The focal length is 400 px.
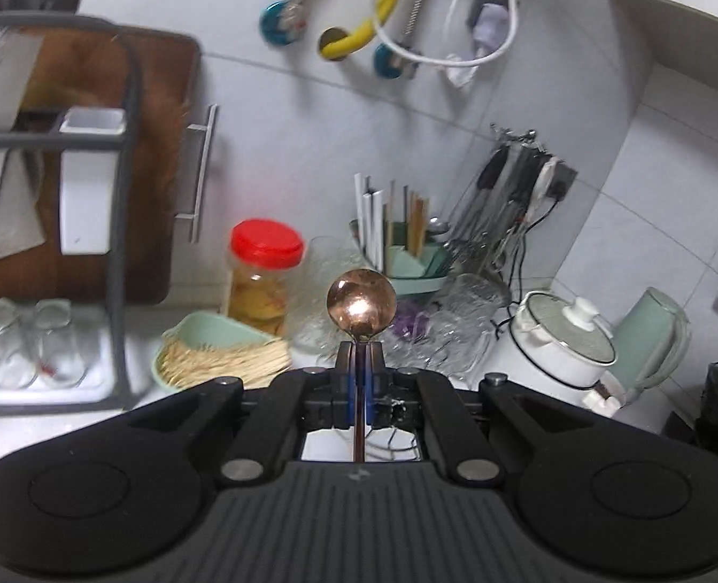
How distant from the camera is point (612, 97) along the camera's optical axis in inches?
30.82

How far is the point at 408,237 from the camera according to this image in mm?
598

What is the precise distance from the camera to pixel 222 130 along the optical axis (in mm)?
427

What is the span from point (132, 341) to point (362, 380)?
45.5cm

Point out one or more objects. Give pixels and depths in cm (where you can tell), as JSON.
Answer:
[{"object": "green chopstick caddy", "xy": [410, 265], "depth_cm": 59.3}, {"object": "white pot", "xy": [560, 345], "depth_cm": 47.5}, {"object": "copper spoon", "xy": [361, 302]}, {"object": "red-lidded jar", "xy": [263, 276], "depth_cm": 46.6}, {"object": "dish rack", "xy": [122, 190], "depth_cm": 25.9}]

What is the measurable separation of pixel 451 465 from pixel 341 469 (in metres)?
0.019

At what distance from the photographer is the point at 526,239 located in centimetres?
92.3

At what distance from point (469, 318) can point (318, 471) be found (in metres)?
0.535

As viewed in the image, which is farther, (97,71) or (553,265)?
(553,265)

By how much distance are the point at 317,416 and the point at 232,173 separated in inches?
17.01

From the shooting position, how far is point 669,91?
78.8cm

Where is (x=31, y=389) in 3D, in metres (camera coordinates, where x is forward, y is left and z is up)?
(0.316, 0.347, -0.113)

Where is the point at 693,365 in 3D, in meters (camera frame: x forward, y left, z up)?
(0.813, -0.914, -0.228)

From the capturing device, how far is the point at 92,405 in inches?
13.96

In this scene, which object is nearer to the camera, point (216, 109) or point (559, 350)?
point (216, 109)

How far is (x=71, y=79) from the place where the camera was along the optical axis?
276 millimetres

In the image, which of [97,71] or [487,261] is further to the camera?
[487,261]

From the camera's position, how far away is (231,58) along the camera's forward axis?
0.378 m
